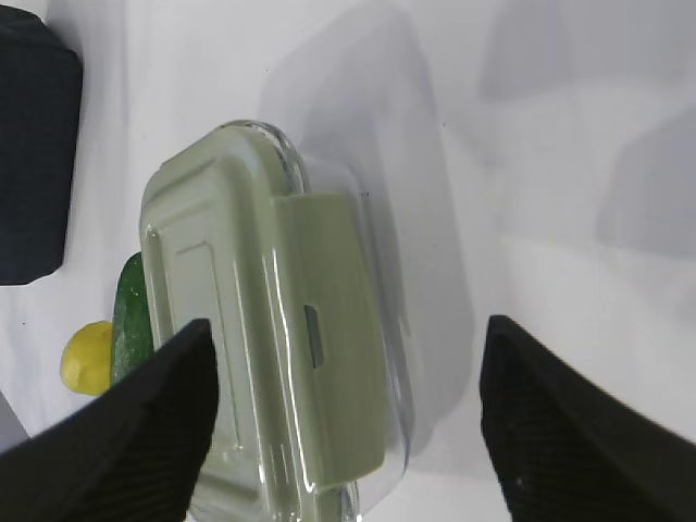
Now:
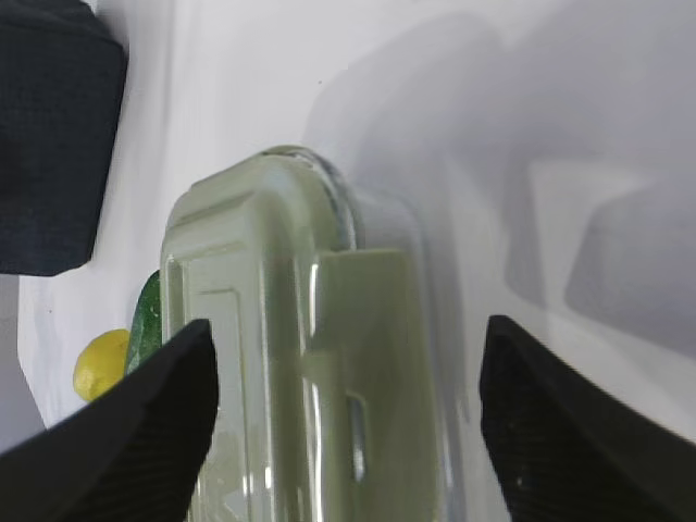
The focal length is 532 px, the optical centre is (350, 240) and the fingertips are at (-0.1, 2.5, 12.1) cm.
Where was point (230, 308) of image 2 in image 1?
[205, 260]
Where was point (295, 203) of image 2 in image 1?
[252, 164]
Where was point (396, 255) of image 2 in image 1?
[340, 196]
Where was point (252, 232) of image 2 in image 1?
[219, 191]
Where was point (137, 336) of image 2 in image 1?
[120, 315]
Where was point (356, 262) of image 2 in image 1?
[305, 203]
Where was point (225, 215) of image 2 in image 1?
[195, 181]
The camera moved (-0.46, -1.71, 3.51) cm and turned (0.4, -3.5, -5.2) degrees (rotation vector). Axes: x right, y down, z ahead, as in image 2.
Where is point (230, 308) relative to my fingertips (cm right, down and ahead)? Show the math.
In image 1: (205, 260)
Lens distortion: small
With the camera's turn undone = (205, 260) rotated by (-0.4, 3.5, 5.2) degrees = (238, 252)
Shift in y = 252 - 308 = -56 px
Pixels from centre = 252 - 240 = 12 px
Depth = (focal length × move down - pixels from centre × move ahead) / shift = (532 × (-1.71) - 12 × 3.51) / (-56) = (-909.72 - 42.12) / (-56) = -951.84 / (-56) = 17.0 cm
Right of the camera = (x - centre x) × depth / focal length = (230 - 350) × 17.0 / 532 = -3.8 cm
Down from the camera = (y - centre y) × depth / focal length = (308 - 240) × 17.0 / 532 = 2.2 cm
From the fingertips = (right, down, depth) - fingertips = (-3.8, 2.2, 17.0) - (-0.1, 2.5, 12.1) = (-3.7, -0.3, 4.9) cm
Is that point where the fingertips would close? no
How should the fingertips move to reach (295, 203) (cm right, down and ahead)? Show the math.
In image 1: (252, 164)
Lens distortion: small
With the camera's turn undone = (252, 164) rotated by (-0.4, 3.5, 5.2) degrees = (292, 161)
Shift in y = 161 - 203 = -42 px
Pixels from centre = 161 - 240 = -79 px
Depth = (focal length × move down - pixels from centre × move ahead) / shift = (532 × (-1.71) - (-79) × 3.51) / (-42) = (-909.72 - (-277.29)) / (-42) = -632.43 / (-42) = 15.1 cm
Right of the camera = (x - centre x) × depth / focal length = (295 - 350) × 15.1 / 532 = -1.6 cm
Down from the camera = (y - centre y) × depth / focal length = (203 - 240) × 15.1 / 532 = -1.1 cm
From the fingertips = (right, down, depth) - fingertips = (-1.6, -1.1, 15.1) - (-0.1, 2.5, 12.1) = (-1.5, -3.6, 3.0) cm
Is that point where the fingertips would close? no
